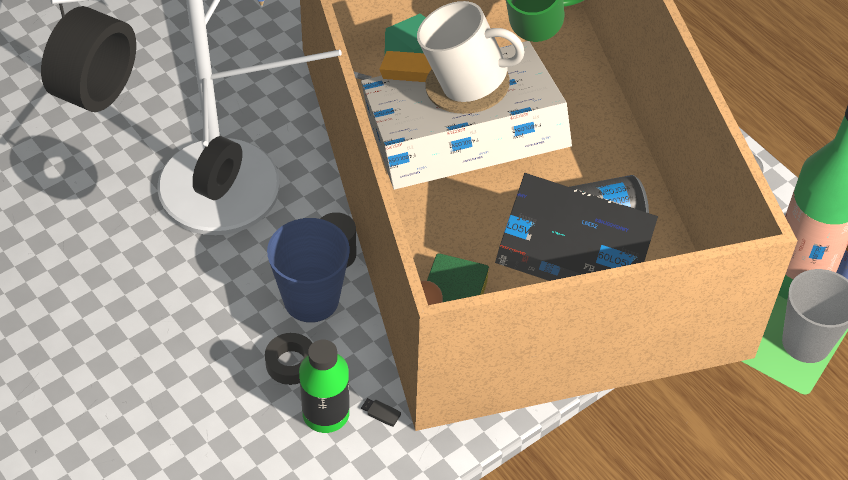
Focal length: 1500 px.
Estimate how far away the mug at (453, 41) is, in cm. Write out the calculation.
Real span: about 11.4 cm
Edges: (426, 17), (500, 82)
Span in the image = sqrt((500 - 426)^2 + (82 - 17)^2) = 98 px
Depth = focal length * real span / span in the image = 1500 * 11.4 / 98 = 174.5 cm
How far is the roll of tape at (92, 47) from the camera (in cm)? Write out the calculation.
Real span: about 9.7 cm
Edges: (69, 102), (106, 15)
Span in the image = sqrt((106 - 69)^2 + (102 - 15)^2) = 95 px
Depth = focal length * real span / span in the image = 1500 * 9.7 / 95 = 153.2 cm
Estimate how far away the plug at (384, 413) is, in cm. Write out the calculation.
Real span: about 4.2 cm
Edges: (364, 404), (397, 419)
Span in the image = sqrt((397 - 364)^2 + (419 - 404)^2) = 36 px
Depth = focal length * real span / span in the image = 1500 * 4.2 / 36 = 175.0 cm
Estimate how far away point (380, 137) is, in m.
1.73
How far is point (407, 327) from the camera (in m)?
1.56
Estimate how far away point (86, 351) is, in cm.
169.3
